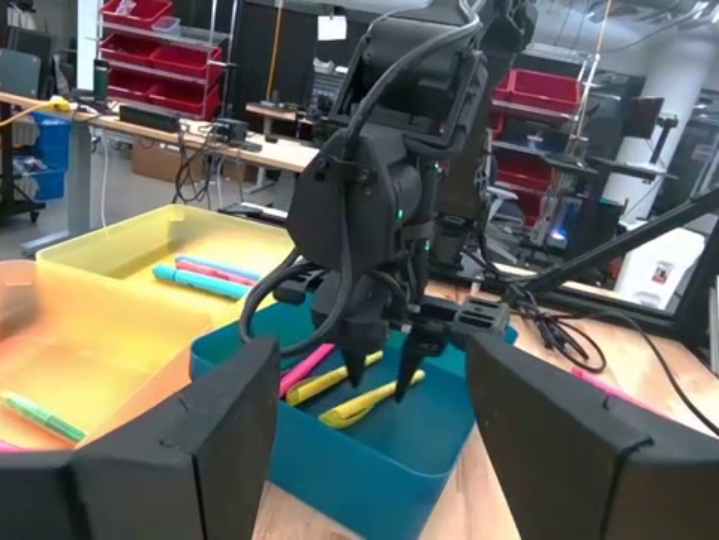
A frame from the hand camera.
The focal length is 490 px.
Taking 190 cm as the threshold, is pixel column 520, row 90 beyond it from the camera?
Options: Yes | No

Yes

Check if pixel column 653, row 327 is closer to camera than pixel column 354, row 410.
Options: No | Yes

No

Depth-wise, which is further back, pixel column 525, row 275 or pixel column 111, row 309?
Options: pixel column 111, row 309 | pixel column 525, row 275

pixel column 525, row 275

